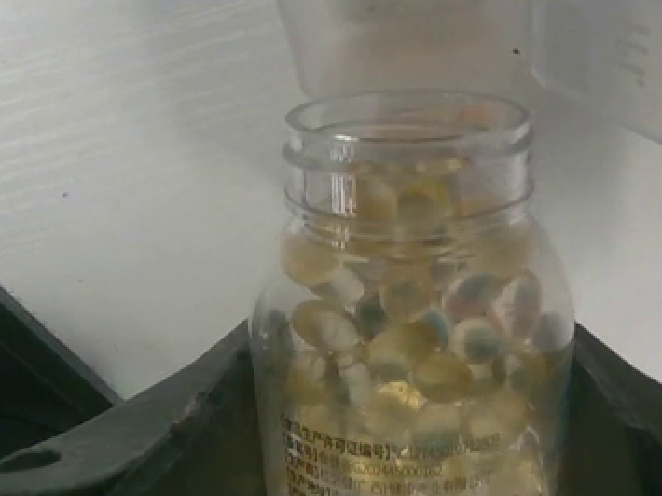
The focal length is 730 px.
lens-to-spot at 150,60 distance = 15.4 cm.
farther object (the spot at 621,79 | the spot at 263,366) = The spot at 621,79.
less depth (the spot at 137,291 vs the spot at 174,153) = The spot at 174,153.
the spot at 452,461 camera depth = 9.9 cm.
